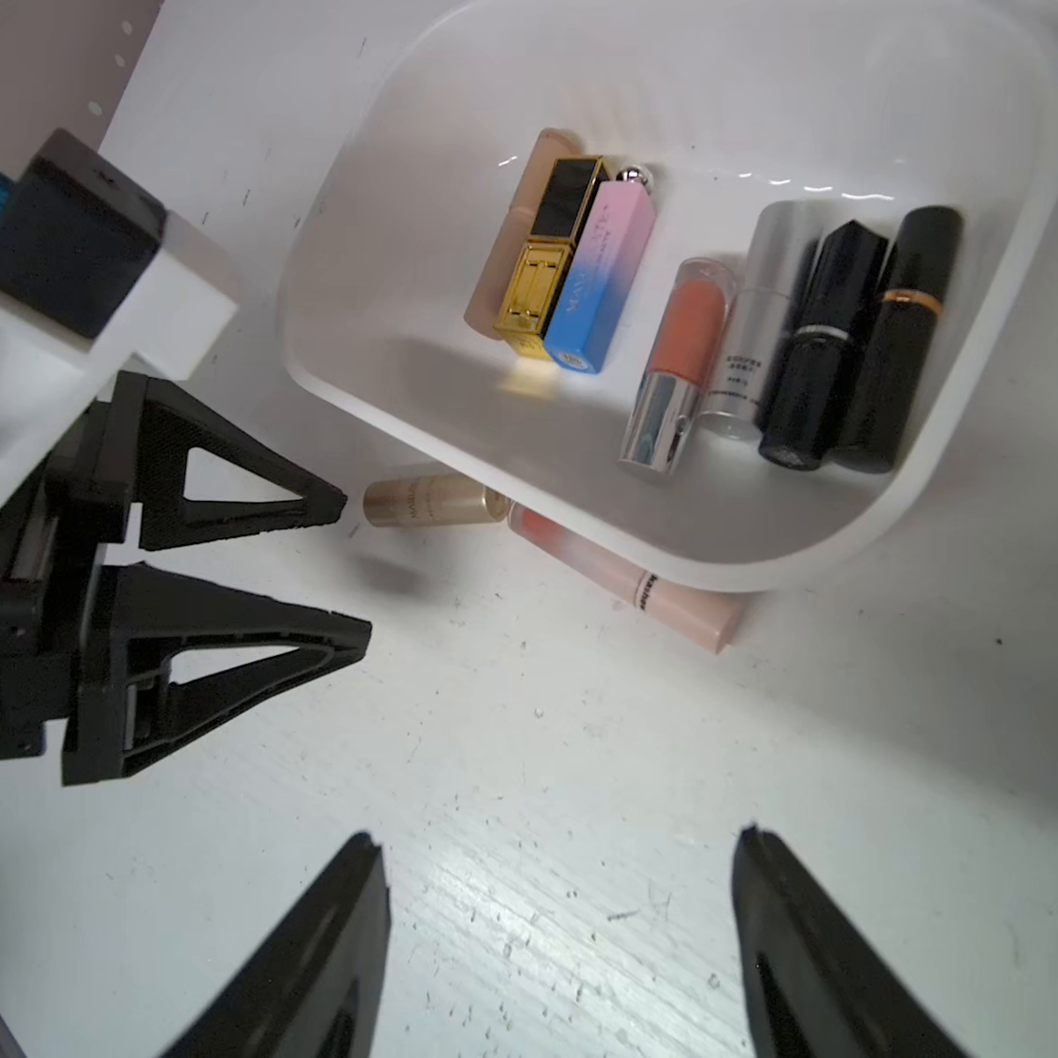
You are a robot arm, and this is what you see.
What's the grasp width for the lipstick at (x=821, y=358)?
0.8 inches

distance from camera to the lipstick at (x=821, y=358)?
7.6 inches

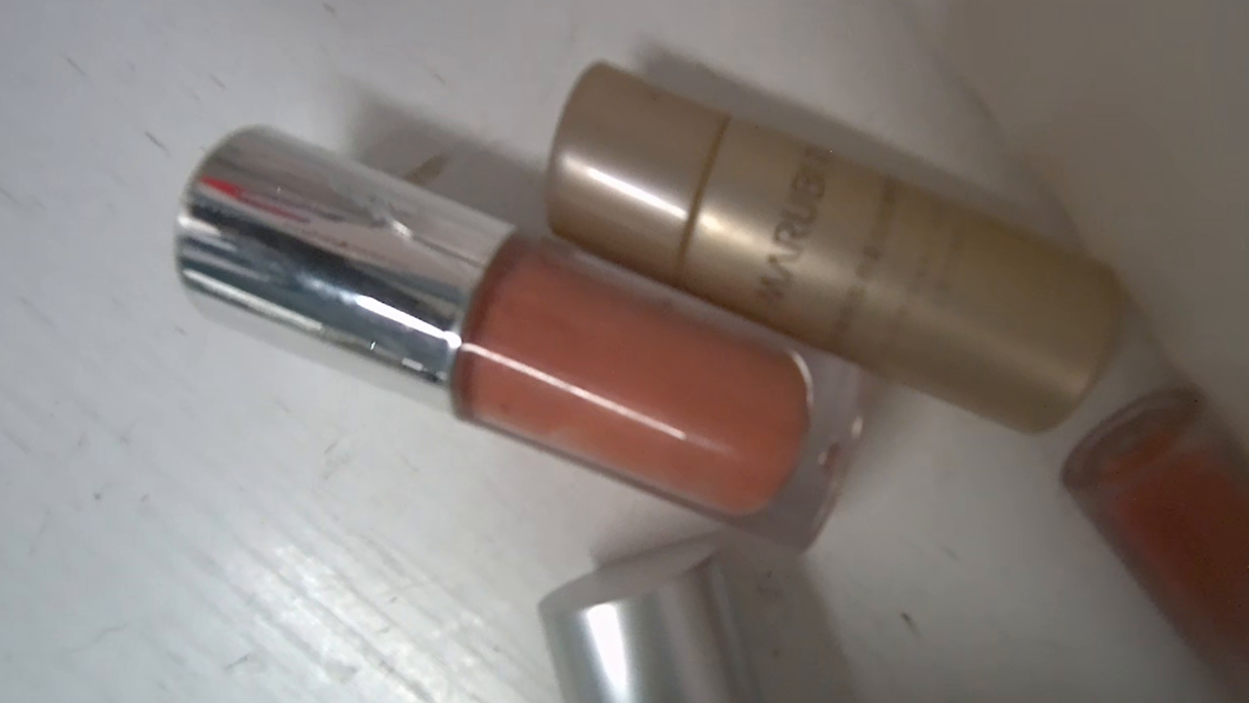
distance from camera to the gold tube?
3.0 inches

